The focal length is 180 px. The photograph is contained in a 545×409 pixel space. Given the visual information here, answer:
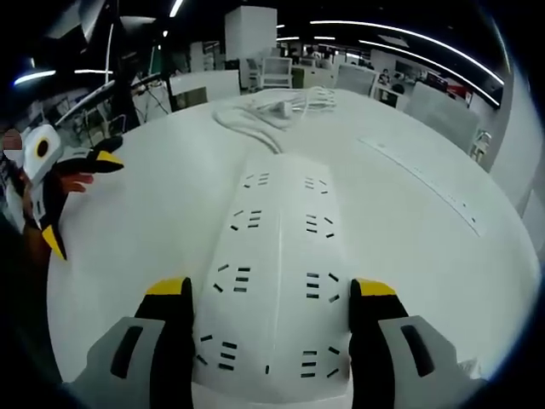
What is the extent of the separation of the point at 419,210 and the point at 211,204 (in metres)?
0.245

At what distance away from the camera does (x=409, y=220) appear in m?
0.158

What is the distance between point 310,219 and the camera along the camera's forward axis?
0.511ft

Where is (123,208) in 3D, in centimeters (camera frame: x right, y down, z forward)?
(-18.6, 0.7, 17.2)

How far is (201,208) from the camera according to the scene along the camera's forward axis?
17.3cm

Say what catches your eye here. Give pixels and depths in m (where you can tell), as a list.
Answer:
- white power strip (277, 213)
- round white table (145, 213): 0.167 m

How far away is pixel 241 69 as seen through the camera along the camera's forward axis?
319.6 centimetres

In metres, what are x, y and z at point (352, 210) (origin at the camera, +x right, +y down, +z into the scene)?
(0.082, 0.008, 0.169)

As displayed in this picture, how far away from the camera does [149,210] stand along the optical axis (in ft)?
0.560

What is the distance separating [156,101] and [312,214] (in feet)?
6.145

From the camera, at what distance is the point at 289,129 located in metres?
0.307

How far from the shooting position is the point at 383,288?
92 millimetres

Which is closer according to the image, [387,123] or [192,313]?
[192,313]

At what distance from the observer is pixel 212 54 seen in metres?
3.471

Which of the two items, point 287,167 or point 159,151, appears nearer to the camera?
point 287,167

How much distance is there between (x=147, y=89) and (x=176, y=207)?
1896 mm

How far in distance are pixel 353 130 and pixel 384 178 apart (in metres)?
0.161

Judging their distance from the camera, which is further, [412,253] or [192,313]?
[412,253]
